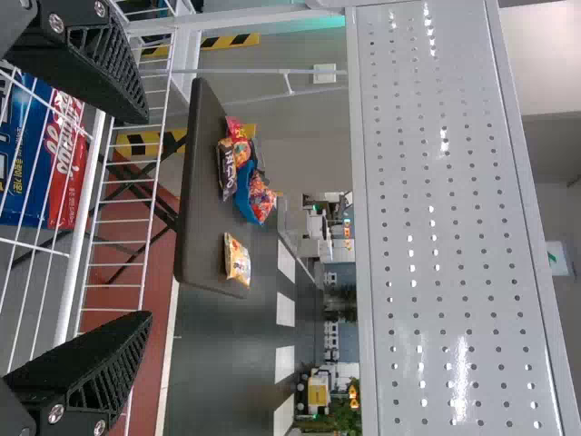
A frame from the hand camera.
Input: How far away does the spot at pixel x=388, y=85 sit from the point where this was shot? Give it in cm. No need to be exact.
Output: 43
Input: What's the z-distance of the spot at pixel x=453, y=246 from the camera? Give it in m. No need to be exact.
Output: 0.36
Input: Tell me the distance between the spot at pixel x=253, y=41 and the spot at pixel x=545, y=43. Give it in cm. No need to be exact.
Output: 147
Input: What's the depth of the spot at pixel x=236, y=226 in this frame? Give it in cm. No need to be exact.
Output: 164
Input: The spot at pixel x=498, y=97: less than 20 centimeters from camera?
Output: no
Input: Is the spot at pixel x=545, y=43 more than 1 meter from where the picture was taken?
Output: yes
